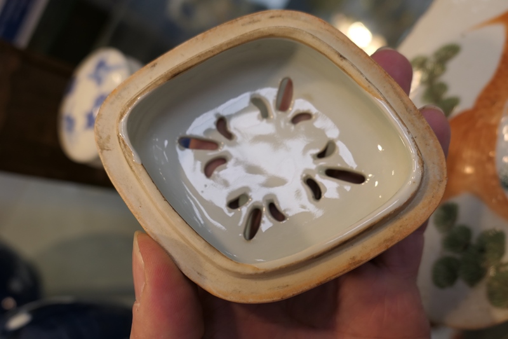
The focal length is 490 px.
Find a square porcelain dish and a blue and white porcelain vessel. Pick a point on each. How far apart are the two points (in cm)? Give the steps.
Square porcelain dish: pixel (270, 156), depth ≈ 17.2 cm
Blue and white porcelain vessel: pixel (90, 101), depth ≈ 26.5 cm
Offset across the image ≈ 10.0 cm
Depth offset = 26.5 - 17.2 = 9.3 cm
Total distance = √(offset across the image² + depth offset²) = √(10.0² + 9.3²) = 13.7 cm
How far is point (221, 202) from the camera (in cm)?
16.8
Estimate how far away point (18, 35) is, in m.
0.312
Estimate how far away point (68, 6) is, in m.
0.330
